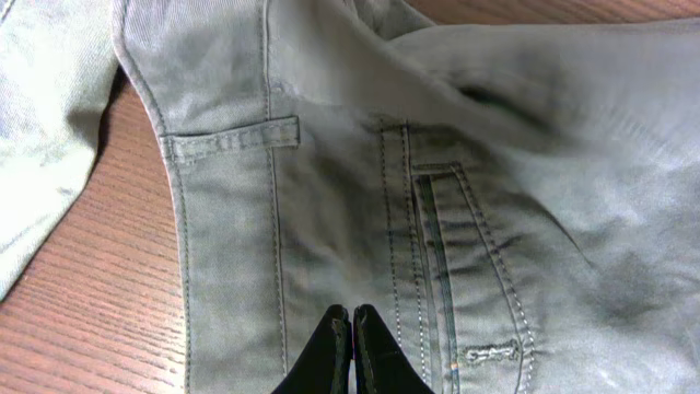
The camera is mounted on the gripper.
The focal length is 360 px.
Along the camera's viewing axis, the point at (137,190) is 156 millimeters out.
In camera coordinates, the point at (175,37) has a depth of 132 millimeters.
The z-distance from the camera to the point at (592,242) is 137 millimeters.
From the point at (632,369) to the point at (175,37) it is 202 millimeters.
The point at (481,206) lies at roughly 132 millimeters from the camera.
